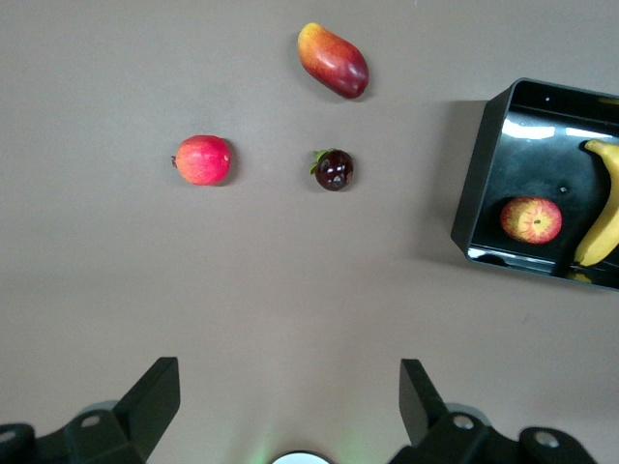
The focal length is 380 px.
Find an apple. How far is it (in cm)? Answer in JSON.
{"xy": [532, 219], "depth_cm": 52.6}
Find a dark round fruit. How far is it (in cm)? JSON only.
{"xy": [334, 169], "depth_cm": 54.2}
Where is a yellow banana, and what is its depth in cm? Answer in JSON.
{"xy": [601, 241], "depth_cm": 55.4}
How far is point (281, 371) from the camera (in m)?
0.67
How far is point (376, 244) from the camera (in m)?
0.61
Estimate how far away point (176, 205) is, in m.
0.62
